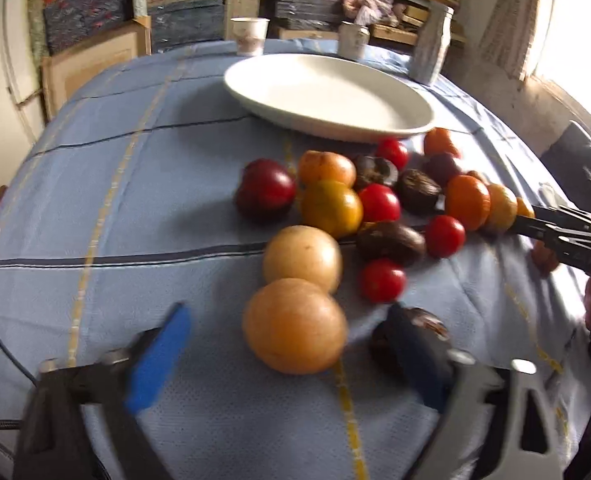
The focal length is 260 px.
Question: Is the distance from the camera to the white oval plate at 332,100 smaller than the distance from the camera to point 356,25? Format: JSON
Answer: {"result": true}

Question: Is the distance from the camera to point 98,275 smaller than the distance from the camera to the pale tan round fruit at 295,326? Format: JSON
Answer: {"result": false}

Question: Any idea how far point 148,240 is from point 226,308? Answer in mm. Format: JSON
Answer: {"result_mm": 76}

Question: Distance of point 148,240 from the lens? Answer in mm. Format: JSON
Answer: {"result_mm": 154}

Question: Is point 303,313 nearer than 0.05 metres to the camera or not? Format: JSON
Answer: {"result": false}

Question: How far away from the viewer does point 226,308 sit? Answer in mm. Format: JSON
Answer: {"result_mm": 135}

